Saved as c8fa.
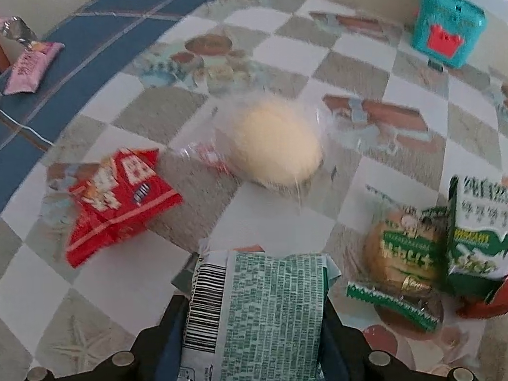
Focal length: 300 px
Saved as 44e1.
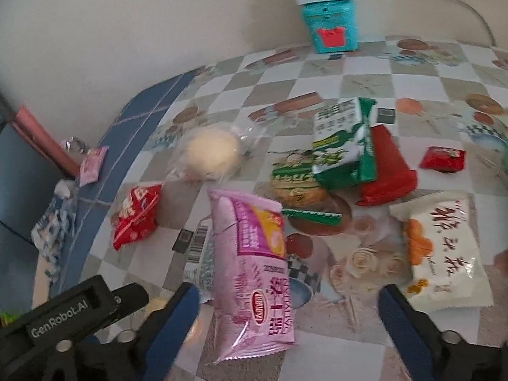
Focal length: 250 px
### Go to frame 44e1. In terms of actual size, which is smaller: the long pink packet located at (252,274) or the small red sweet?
the small red sweet

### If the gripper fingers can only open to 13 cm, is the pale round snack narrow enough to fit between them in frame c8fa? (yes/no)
yes

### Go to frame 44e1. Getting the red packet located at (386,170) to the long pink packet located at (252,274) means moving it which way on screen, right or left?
left

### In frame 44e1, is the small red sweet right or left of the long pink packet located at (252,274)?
right

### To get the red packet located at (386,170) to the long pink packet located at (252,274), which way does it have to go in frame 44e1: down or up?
down

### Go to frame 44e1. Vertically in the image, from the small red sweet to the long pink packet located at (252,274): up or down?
down

